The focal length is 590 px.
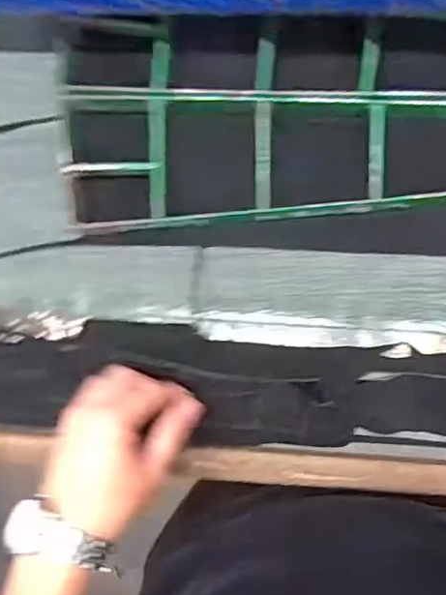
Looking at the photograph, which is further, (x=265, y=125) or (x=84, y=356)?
(x=84, y=356)

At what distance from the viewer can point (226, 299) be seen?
0.512 meters

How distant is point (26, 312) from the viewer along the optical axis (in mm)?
575

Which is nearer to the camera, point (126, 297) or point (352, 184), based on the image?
point (352, 184)

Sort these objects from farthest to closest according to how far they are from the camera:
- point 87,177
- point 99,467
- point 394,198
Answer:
point 87,177 → point 394,198 → point 99,467

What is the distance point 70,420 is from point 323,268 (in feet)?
0.780

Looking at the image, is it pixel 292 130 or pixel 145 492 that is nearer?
pixel 145 492

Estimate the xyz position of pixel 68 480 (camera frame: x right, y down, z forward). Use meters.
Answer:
(-0.106, 0.126, 0.402)

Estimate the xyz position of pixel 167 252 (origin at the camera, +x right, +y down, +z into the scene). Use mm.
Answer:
(-45, -34, 526)

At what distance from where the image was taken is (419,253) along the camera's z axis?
1.618ft

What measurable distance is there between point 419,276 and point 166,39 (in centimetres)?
27.3

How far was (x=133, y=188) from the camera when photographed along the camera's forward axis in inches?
20.91

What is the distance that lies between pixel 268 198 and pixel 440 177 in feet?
0.438

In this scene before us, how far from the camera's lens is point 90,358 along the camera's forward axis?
554 mm

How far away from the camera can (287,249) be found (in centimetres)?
51.1

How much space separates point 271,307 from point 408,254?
0.402ft

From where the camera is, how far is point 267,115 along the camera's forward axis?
0.484 meters

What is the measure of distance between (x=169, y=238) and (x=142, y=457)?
193 millimetres

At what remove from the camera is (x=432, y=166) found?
0.462m

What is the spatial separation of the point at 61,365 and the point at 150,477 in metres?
0.186

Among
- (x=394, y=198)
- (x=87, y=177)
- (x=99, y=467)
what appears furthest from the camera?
(x=87, y=177)

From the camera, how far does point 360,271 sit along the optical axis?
0.498m

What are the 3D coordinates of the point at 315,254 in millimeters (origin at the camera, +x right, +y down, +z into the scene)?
(80, -33, 507)
